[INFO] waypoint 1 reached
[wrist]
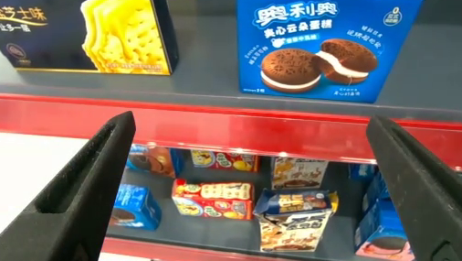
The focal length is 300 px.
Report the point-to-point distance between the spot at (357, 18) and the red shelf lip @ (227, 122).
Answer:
That's roughly 12.8 centimetres.
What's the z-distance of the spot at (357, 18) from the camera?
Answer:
Around 21.0 centimetres.
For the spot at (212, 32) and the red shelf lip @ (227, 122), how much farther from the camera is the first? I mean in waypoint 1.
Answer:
Around 5.7 centimetres, I think.
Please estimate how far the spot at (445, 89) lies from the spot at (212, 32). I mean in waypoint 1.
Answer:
Just about 22.8 centimetres.
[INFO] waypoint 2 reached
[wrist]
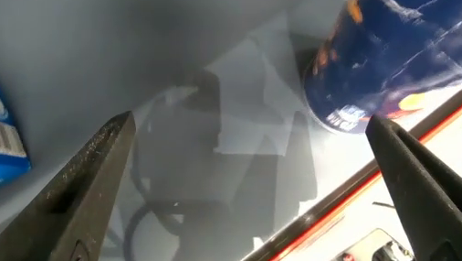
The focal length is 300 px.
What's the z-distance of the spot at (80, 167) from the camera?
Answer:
Looks like 9.2 centimetres.
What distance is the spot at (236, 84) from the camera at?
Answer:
Roughly 20.7 centimetres.
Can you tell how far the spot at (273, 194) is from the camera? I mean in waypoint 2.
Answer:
Around 19.3 centimetres.
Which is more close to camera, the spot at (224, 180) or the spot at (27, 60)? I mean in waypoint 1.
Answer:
Going with the spot at (27, 60).
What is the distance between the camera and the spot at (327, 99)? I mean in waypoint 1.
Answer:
Looks like 26.4 centimetres.
